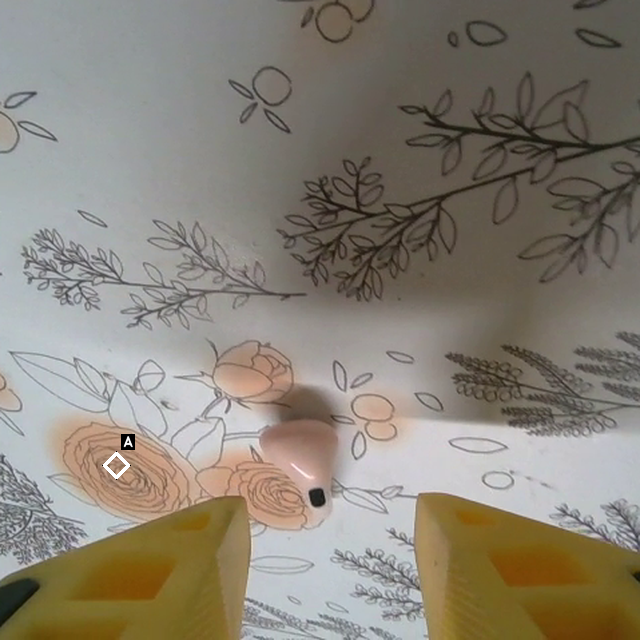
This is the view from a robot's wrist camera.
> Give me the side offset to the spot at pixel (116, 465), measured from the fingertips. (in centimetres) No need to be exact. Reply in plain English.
Laterally, the spot at pixel (116, 465) lies away from the gripper tips by 6 cm left.
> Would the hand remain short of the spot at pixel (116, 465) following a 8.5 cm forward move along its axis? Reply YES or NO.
NO
